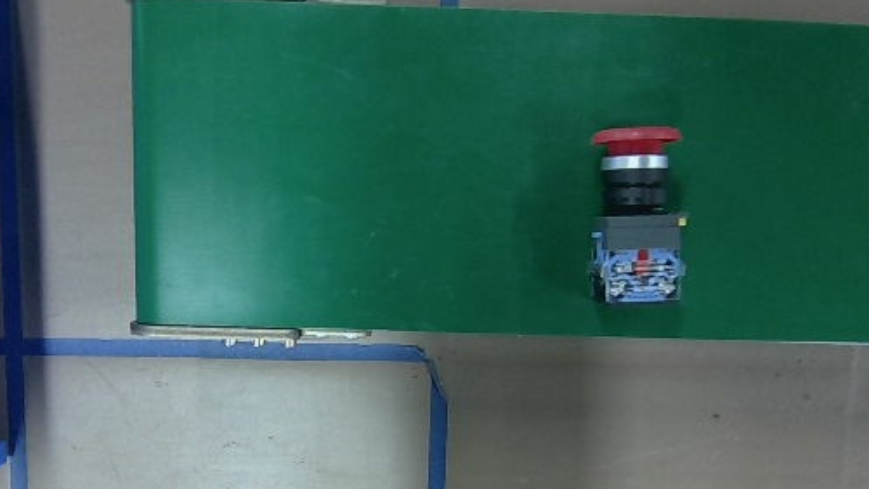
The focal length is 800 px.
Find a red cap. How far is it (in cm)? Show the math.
Position in the image: (623, 139)
Edge pixels: (594, 141), (677, 141)
Size in the image = 677 - 594 = 83 px
True size ≈ 3.9 cm
Depth = focal length * true size / size in the image = 800 * 3.9 / 83 = 37.6 cm
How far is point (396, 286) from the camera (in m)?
0.38
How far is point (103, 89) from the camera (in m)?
0.44
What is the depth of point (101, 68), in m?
0.43
